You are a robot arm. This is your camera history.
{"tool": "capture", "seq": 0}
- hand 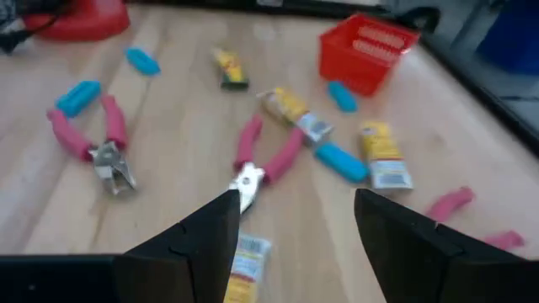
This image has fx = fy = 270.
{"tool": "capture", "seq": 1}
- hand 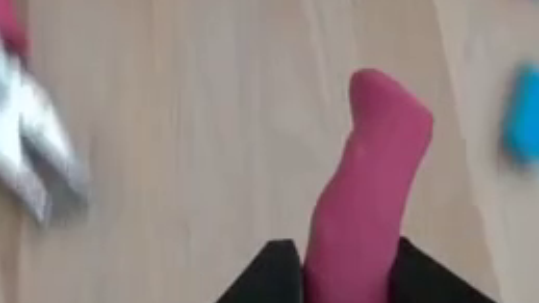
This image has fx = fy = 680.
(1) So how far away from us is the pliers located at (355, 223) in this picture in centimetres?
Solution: 9.5 centimetres
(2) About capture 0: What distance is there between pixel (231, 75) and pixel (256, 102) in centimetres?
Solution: 4.8 centimetres
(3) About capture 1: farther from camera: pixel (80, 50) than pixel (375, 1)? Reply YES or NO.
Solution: NO
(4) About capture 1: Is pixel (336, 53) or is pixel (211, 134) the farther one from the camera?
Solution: Pixel (336, 53)
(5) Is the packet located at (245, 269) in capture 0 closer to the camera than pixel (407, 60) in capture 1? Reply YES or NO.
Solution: YES
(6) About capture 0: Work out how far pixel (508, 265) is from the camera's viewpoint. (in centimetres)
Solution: 4.5 centimetres
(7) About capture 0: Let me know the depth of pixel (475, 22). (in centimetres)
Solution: 258.5 centimetres
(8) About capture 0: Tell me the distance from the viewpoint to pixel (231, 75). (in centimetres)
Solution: 35.7 centimetres
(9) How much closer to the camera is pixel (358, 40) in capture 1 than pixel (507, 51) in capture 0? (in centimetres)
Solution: 212.9 centimetres
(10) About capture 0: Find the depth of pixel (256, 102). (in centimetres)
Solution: 35.4 centimetres
